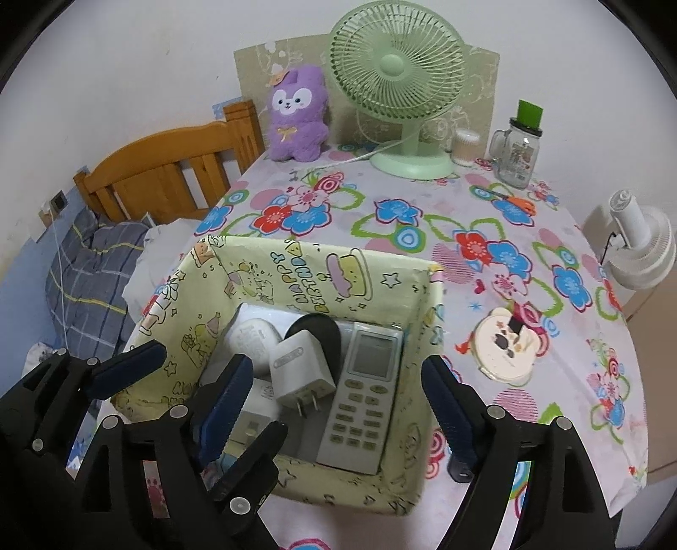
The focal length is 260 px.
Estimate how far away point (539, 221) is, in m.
0.343
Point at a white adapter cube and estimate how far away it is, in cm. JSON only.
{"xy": [299, 371], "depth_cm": 17.2}
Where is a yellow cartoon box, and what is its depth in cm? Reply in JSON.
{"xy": [224, 272], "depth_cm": 22.2}
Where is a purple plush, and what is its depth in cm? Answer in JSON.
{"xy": [297, 130], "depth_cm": 44.9}
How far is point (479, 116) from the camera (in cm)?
42.8
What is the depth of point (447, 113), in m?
0.447
